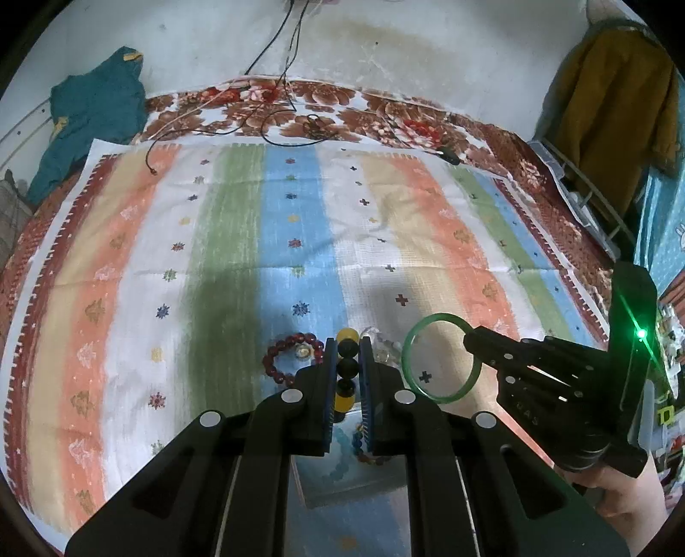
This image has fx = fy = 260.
How far is point (301,187) to point (225,300)? [centimeters] Format: JSON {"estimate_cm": 27.4}
depth check: point (312,132) vs point (421,422), which is farther
Format: JSON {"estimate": "point (312,132)"}
Say whether point (361,249) sits closer to the lens than point (301,187) does. Format: JSON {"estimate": true}
depth of point (555,260)
[centimeters] Format: JSON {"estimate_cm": 58.3}
Depth to point (505,207), please. [centimeters] Format: JSON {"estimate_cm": 66.9}
